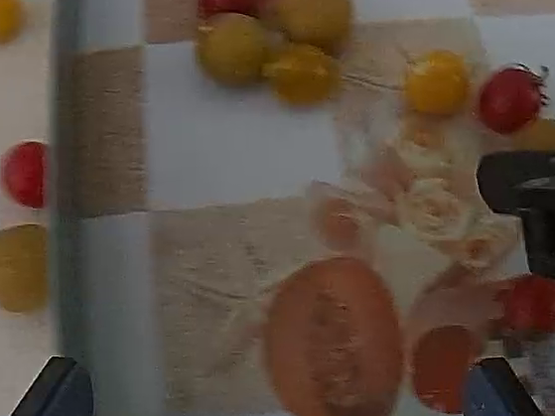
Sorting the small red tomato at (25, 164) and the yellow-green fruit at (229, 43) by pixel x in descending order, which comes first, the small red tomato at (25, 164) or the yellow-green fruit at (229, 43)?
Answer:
the yellow-green fruit
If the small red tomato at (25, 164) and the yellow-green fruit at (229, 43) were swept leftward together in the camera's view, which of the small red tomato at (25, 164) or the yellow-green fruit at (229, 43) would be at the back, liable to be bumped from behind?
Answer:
the yellow-green fruit
